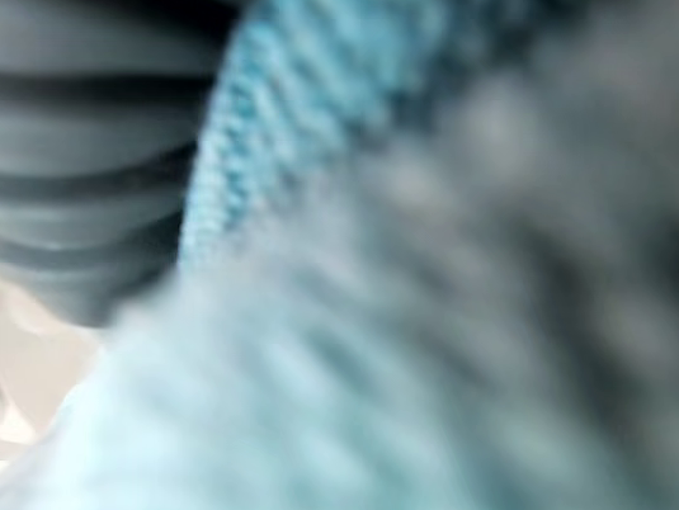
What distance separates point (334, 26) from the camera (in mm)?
41

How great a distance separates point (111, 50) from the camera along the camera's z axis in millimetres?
63

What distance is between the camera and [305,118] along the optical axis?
45 millimetres

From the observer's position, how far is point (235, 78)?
45 millimetres

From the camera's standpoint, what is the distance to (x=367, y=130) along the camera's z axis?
45 millimetres

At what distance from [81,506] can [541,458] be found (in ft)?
0.285

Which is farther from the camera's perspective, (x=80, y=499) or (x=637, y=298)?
(x=80, y=499)

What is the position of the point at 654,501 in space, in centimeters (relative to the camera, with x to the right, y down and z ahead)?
(2.6, 2.0, 3.0)

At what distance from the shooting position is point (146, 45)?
6.4 cm

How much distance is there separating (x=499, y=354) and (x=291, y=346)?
0.024 m

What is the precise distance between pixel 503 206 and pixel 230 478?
4.4 cm

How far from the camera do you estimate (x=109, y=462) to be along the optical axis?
80mm

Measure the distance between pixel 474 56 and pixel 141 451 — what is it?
0.294ft

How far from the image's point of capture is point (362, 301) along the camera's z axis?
0.044 metres

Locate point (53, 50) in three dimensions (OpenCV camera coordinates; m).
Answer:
(-0.045, -0.033, 0.062)

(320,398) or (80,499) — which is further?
(80,499)

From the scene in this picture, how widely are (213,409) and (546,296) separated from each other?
0.051 meters

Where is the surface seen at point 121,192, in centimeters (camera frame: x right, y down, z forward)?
(-3.6, -1.0, 6.4)

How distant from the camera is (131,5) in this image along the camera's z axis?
0.147ft

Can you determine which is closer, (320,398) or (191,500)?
(320,398)

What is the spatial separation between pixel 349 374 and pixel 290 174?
2.5 centimetres
